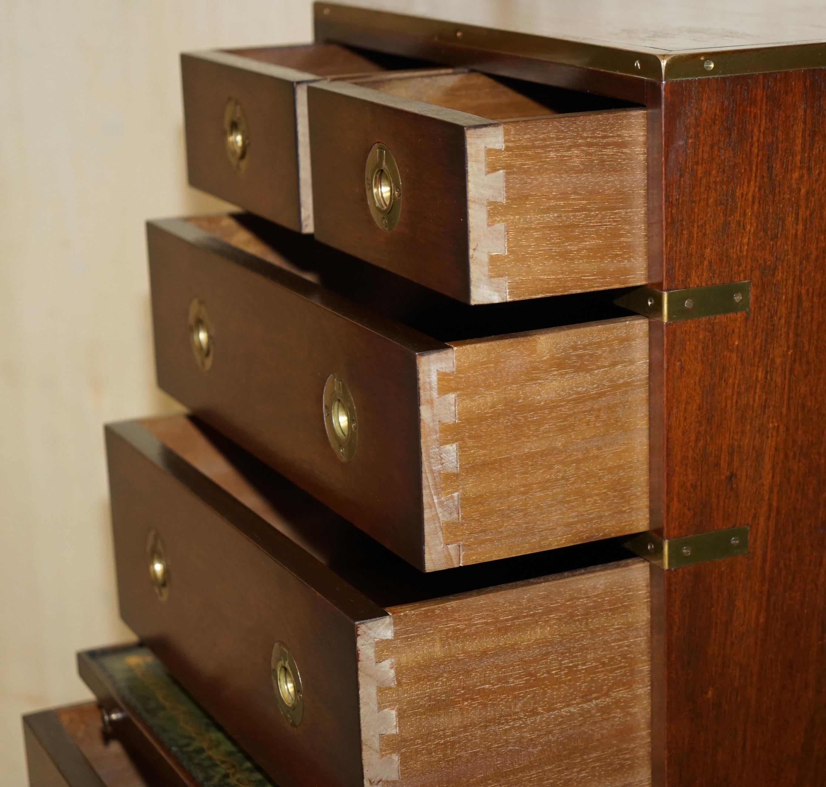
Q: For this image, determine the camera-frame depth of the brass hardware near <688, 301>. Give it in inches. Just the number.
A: 44.0
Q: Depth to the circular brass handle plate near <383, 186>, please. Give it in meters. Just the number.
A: 1.160
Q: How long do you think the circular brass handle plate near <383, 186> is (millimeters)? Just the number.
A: 51
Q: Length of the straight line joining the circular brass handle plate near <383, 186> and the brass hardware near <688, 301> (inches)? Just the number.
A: 7.3
